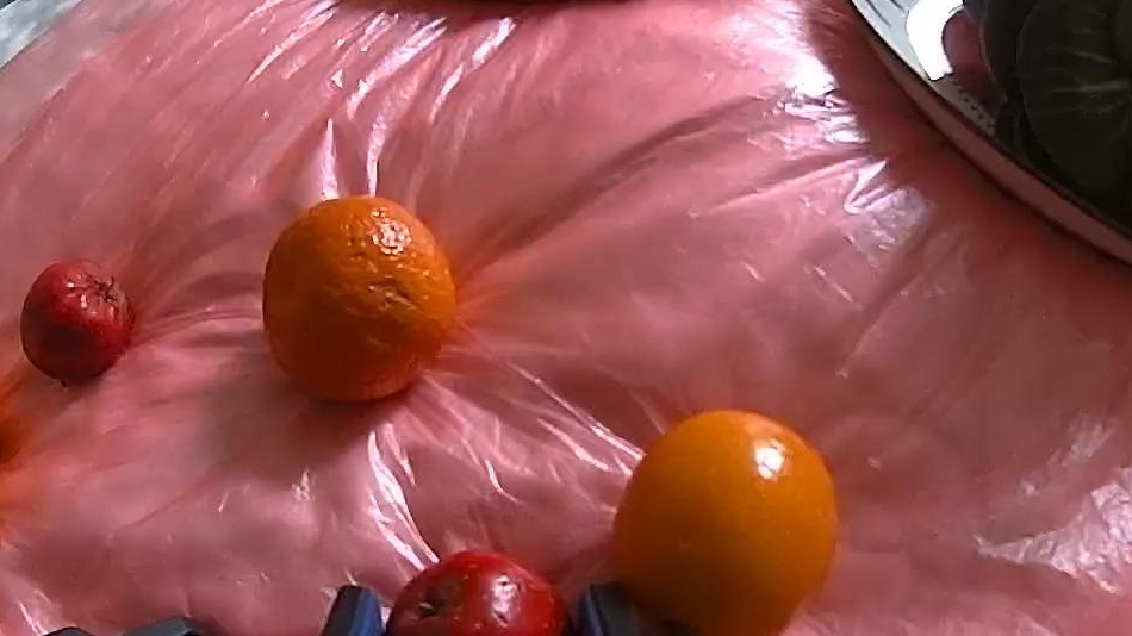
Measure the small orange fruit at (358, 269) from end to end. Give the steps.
True size ≈ 4.3 cm
Opposite edges: (358, 197), (358, 400)
Size in pixels = 400 − 197 = 203 px
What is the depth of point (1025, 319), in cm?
12.8
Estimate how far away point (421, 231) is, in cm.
14.9
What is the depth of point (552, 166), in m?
0.171
